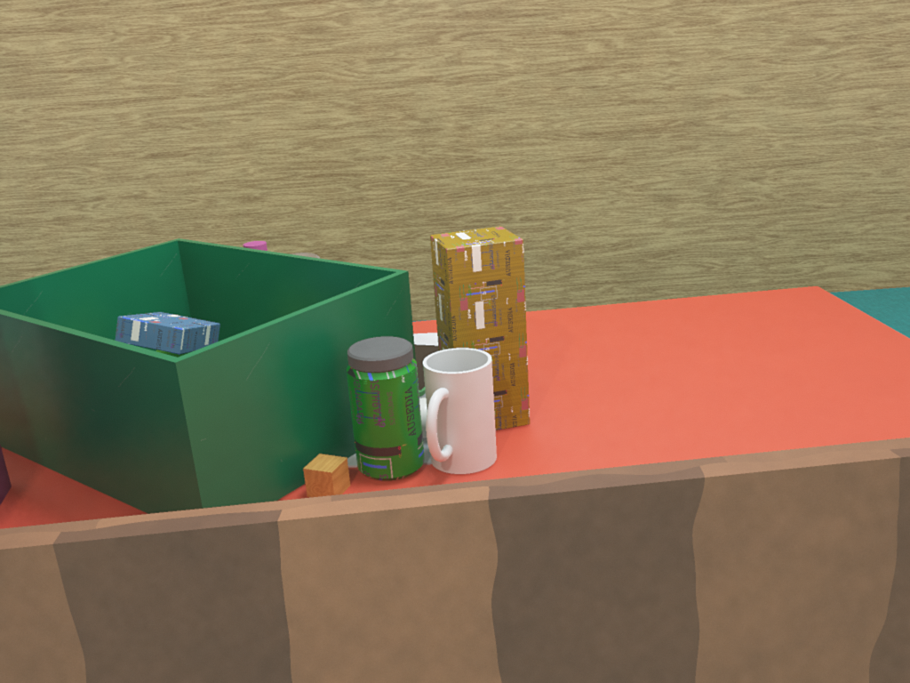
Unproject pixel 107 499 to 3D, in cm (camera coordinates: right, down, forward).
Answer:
(-34.3, 15.5, 85.0)

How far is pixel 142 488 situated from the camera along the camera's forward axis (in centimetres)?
80.5

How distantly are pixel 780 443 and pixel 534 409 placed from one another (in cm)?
26.5

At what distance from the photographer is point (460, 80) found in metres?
3.271

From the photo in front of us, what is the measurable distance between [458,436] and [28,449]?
47.5 centimetres

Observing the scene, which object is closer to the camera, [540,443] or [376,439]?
[376,439]

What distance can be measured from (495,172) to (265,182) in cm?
90.4

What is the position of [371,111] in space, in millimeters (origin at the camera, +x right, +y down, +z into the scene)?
(-321, -879, 3300)

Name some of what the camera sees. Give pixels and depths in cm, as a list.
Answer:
- jar (385, 407): 81.2 cm
- mug (460, 410): 82.5 cm

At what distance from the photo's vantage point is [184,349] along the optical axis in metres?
0.936

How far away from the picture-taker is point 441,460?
0.821 metres

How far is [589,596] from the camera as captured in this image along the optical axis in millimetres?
459

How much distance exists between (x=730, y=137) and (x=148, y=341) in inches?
115.29

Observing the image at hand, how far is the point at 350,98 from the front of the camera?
10.766 feet

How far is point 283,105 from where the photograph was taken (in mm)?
3283

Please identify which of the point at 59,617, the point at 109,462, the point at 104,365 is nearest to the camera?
the point at 59,617

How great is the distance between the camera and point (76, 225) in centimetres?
341.6
